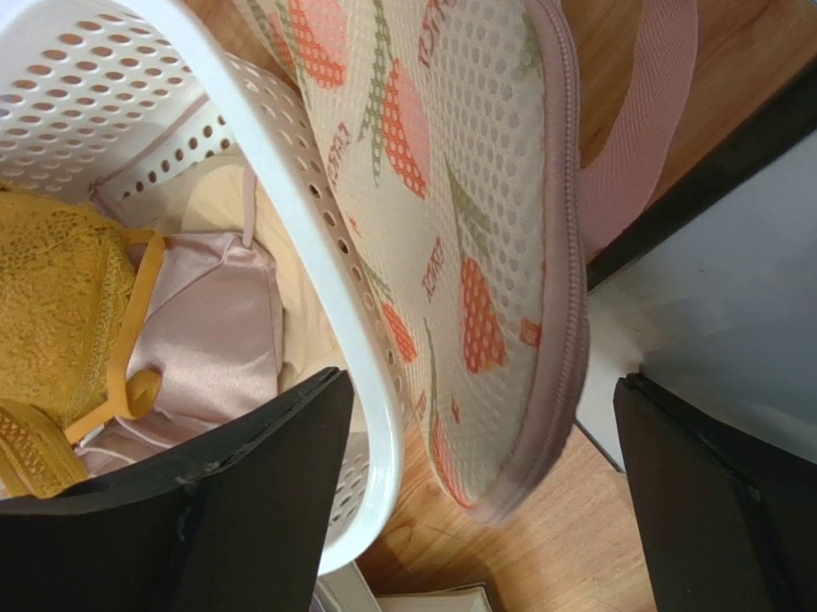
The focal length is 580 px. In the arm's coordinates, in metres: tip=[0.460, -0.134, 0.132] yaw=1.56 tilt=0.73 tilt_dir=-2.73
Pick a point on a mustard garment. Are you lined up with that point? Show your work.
Mustard garment: at (33, 292)
Where the gripper would land, going straight down: (480, 384)
Gap right in the picture ~ -0.225 m
Gap up in the picture ~ 0.008 m
Picture right, in the arm's axes = (cos(yaw), sin(yaw)) = (cos(1.56), sin(1.56)) = (0.011, 1.000)
Picture up, in the arm's axes = (-sin(yaw), cos(yaw)) = (-1.000, 0.011)
Move = gap right * picture right + gap up * picture up = -0.225 * (0.011, 1.000) + 0.008 * (-1.000, 0.011) = (-0.010, -0.225) m
Goal = tip + move = (0.460, -0.134) + (-0.010, -0.225) = (0.450, -0.359) m
Length of the move = sqrt((-0.010)**2 + (-0.225)**2) = 0.225 m
Lined up (within 0.02 m)? 0.225 >= 0.02, so no
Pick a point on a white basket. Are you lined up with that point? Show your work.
White basket: at (60, 87)
Where the gripper would land, going straight down: (480, 384)
Gap right in the picture ~ -0.214 m
Gap up in the picture ~ 0.096 m
Picture right, in the arm's axes = (cos(yaw), sin(yaw)) = (cos(1.56), sin(1.56)) = (0.011, 1.000)
Picture up, in the arm's axes = (-sin(yaw), cos(yaw)) = (-1.000, 0.011)
Move = gap right * picture right + gap up * picture up = -0.214 * (0.011, 1.000) + 0.096 * (-1.000, 0.011) = (-0.098, -0.213) m
Goal = tip + move = (0.460, -0.134) + (-0.098, -0.213) = (0.362, -0.347) m
Length of the move = sqrt((-0.098)**2 + (-0.213)**2) = 0.234 m
Lined up (within 0.02 m)? 0.234 >= 0.02, so no
